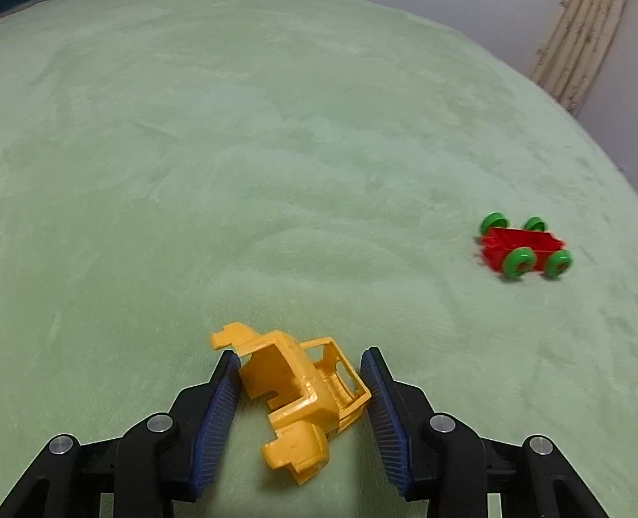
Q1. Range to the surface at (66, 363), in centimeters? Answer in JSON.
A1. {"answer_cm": 10.2}

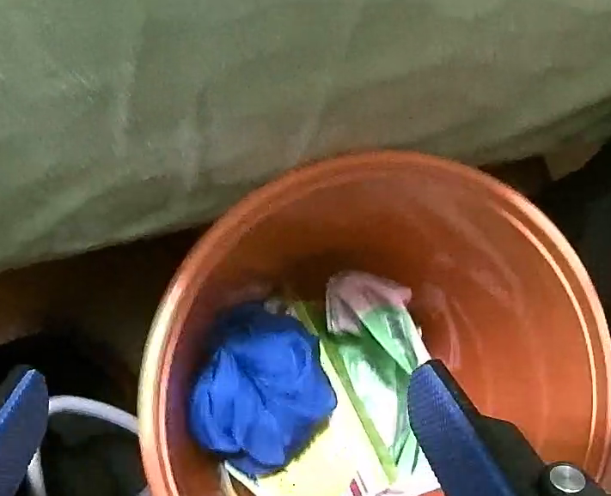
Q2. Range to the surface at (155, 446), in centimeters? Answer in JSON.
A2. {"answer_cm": 21.0}

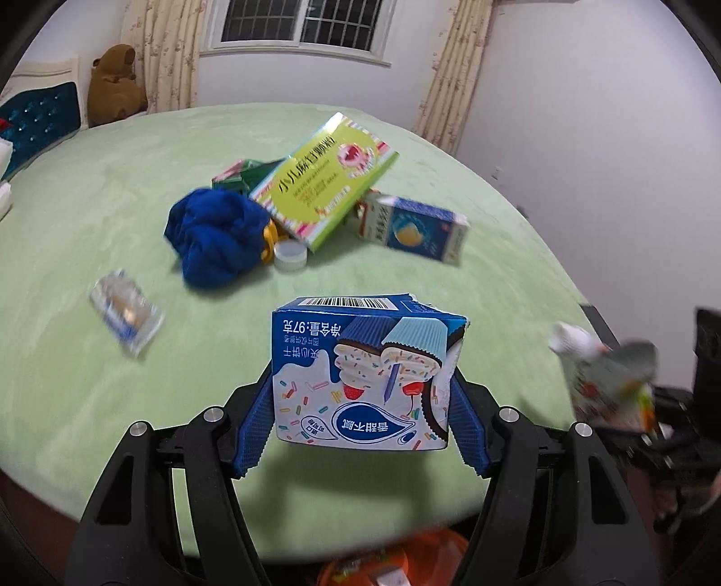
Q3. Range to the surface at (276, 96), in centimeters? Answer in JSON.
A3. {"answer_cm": 174.7}

